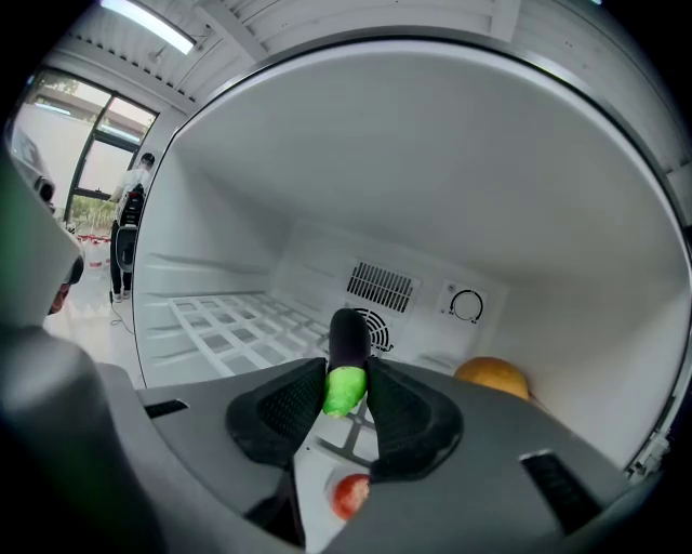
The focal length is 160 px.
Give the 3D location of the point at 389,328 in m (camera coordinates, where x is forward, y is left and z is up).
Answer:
(0.212, -0.059, -0.071)

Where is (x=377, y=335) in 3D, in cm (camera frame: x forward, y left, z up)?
(21.5, -4.3, -8.2)

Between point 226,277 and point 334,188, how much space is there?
0.181 m

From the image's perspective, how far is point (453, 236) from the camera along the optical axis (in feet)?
0.392

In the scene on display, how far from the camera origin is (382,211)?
5.05 inches

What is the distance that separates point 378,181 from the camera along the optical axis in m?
0.089

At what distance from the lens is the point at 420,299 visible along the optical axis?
0.203 metres

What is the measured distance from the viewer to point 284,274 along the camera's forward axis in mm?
267

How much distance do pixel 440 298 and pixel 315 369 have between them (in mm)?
179

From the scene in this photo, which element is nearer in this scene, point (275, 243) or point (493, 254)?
point (493, 254)

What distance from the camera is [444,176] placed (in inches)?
2.49

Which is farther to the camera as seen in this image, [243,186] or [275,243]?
[275,243]

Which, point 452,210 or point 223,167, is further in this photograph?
point 223,167

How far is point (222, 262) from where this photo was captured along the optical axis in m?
0.176

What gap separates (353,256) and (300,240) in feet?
0.310

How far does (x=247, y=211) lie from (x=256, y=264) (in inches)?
3.21

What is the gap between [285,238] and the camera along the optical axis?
260 millimetres

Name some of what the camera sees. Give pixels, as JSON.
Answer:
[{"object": "white wire shelf", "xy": [233, 319]}, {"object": "eggplant", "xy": [348, 337]}, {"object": "yellow-orange fruit", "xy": [492, 378]}]
